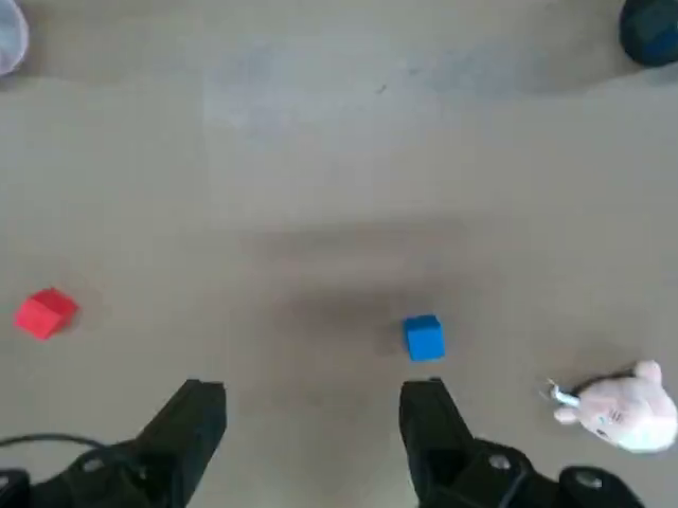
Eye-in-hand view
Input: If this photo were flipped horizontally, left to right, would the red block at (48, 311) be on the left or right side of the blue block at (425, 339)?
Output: Right
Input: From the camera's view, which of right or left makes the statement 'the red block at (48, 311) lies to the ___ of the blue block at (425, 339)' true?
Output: Left
